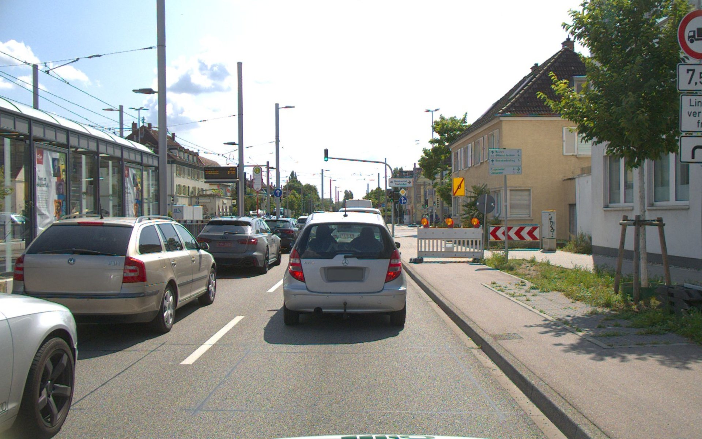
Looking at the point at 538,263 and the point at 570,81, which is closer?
the point at 570,81

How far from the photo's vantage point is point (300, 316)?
8.17m

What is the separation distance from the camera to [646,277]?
37.3ft

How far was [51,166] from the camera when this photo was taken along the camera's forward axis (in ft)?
36.0

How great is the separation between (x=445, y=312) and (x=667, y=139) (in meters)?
4.43

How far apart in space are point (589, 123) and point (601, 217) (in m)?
10.9

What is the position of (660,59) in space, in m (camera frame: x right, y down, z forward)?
(4.64, -2.28, 9.00)

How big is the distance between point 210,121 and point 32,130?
800 inches

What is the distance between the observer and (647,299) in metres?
8.90

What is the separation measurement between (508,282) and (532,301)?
111 inches

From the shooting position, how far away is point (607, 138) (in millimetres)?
9410

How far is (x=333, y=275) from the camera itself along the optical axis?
798cm

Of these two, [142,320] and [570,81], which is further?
[570,81]

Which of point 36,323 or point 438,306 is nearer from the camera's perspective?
point 36,323

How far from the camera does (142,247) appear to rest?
6.99 metres

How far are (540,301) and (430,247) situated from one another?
32.0ft

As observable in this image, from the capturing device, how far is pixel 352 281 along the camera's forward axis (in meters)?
7.85

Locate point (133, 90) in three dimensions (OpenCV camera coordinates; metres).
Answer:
(-6.80, -3.64, 17.99)

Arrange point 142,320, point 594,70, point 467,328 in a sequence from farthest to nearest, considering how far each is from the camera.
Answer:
point 594,70 > point 467,328 > point 142,320

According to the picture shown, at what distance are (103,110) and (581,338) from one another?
40932mm

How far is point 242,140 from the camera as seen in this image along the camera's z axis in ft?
99.3

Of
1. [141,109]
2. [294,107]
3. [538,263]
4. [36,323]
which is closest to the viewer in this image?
[36,323]

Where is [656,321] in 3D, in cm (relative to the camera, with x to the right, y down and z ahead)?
(376, 126, 741)
